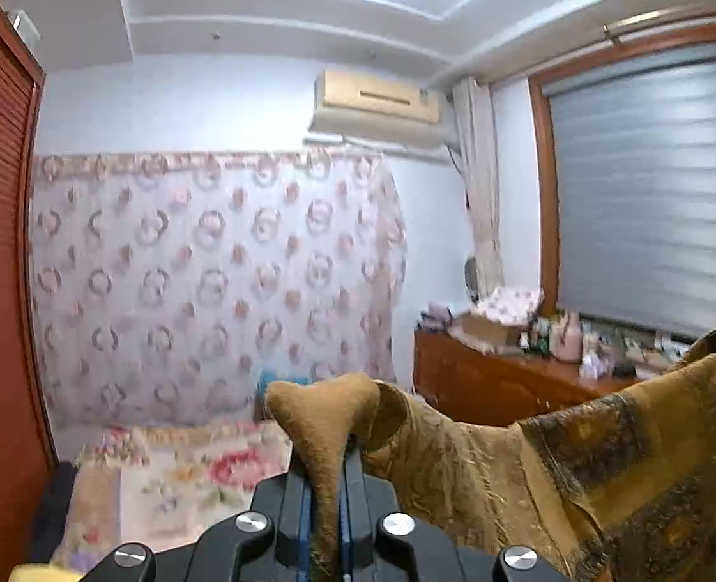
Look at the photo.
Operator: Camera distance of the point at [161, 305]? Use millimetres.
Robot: The point at [161, 305] sits about 1922 mm away.
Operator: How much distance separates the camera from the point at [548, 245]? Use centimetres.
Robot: I'd say 207.4 cm.
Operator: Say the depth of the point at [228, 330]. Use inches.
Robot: I'd estimate 81.6 in.
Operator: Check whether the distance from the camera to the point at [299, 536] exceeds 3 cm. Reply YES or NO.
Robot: YES
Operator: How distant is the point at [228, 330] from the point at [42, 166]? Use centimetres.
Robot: Approximately 147.5 cm.
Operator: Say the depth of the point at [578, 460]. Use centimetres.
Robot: Looks like 15.8 cm.
